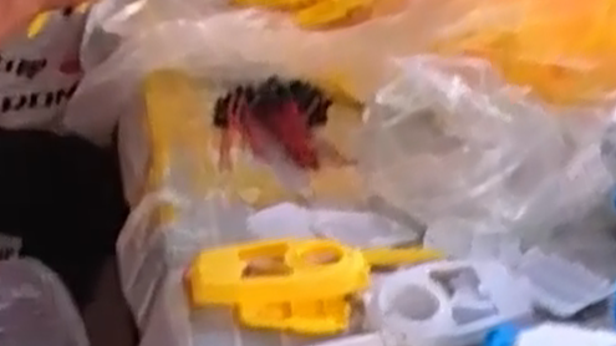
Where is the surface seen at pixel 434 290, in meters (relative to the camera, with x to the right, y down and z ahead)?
(0.077, 0.071, 0.585)

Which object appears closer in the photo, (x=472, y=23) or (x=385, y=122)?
(x=385, y=122)

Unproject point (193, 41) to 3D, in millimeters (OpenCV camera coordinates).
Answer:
(-107, -122, 906)

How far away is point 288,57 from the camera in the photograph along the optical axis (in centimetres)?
88.1

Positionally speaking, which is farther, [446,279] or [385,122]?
[385,122]

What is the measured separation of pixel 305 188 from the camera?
0.719 m

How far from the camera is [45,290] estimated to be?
724mm

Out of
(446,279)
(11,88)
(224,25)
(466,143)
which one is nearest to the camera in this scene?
(446,279)

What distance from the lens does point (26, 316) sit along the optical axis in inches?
28.91

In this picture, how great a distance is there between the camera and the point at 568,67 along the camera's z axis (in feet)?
2.557

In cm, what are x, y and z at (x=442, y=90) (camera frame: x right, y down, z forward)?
(9.2, -5.7, 67.1)

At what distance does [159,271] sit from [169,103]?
21.2 cm

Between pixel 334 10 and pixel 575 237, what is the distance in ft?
1.200

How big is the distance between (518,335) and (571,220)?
16.9 centimetres

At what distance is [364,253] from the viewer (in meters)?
0.609

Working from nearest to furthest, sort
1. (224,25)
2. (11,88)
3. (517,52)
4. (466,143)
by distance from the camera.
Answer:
(466,143) → (517,52) → (224,25) → (11,88)

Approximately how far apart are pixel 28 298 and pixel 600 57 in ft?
1.583

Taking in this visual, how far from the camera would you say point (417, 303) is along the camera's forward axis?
0.576 meters

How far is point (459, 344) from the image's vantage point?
567mm

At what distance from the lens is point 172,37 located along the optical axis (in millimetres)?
917

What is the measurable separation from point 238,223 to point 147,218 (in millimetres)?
70

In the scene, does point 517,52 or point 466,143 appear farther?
point 517,52

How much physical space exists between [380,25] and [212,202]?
0.248 meters
